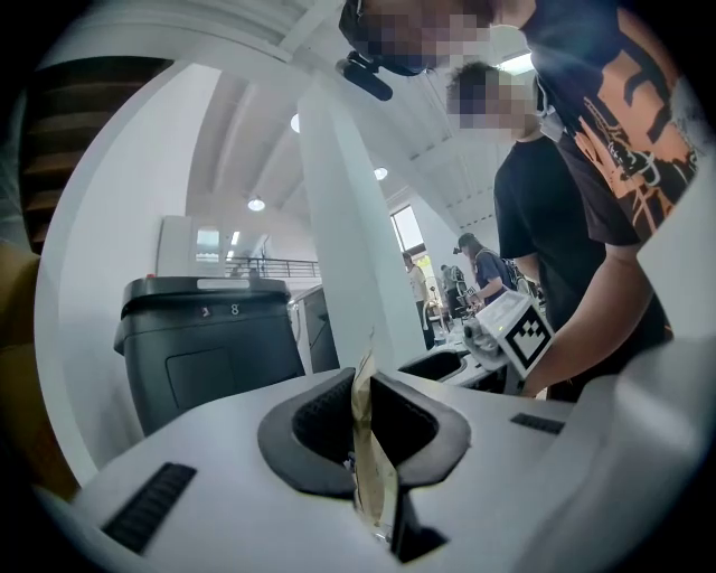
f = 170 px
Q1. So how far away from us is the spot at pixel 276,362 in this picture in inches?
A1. 17.9 inches

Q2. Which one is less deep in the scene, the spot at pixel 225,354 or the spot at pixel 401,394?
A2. the spot at pixel 401,394

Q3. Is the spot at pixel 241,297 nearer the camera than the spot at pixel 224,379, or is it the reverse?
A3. the spot at pixel 224,379

